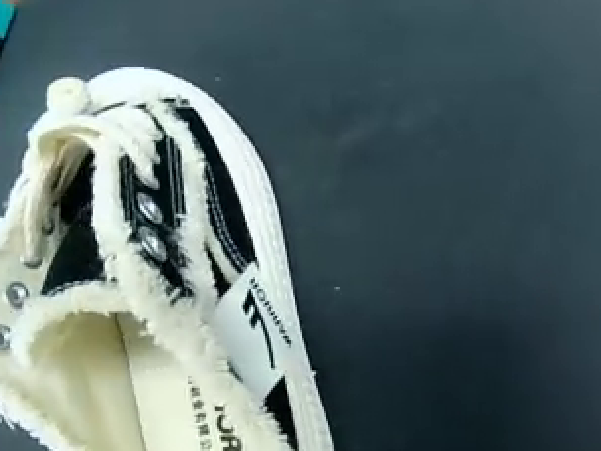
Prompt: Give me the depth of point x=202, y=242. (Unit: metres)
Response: 0.137 m

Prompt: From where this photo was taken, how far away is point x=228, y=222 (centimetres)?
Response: 15.8 cm

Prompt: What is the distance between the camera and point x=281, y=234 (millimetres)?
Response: 190 mm

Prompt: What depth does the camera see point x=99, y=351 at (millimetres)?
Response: 129 mm

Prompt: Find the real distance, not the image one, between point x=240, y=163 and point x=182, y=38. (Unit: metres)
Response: 0.147 m

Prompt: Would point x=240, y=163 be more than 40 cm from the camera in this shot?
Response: nope

